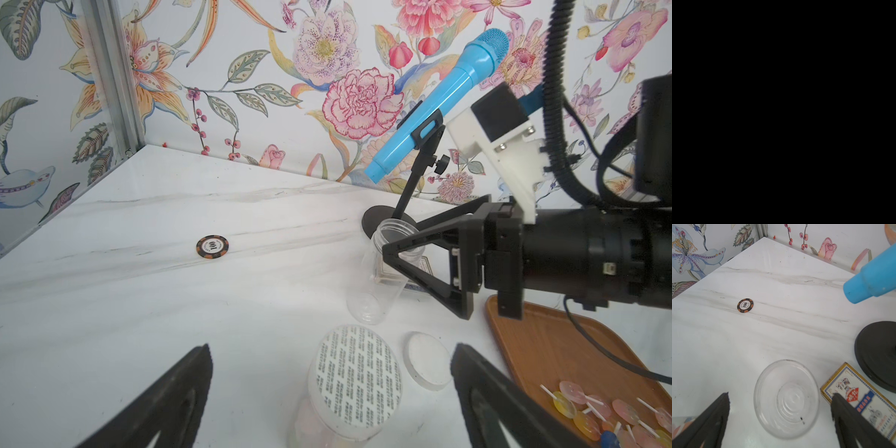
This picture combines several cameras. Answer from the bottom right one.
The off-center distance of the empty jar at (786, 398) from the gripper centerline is 0.3 in right.
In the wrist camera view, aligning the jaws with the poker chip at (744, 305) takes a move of 3.5 in left and 0.1 in up.
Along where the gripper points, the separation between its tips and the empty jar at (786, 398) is 2.8 in.
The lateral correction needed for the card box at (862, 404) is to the right.
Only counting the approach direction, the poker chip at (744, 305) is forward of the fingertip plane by 9.4 in.
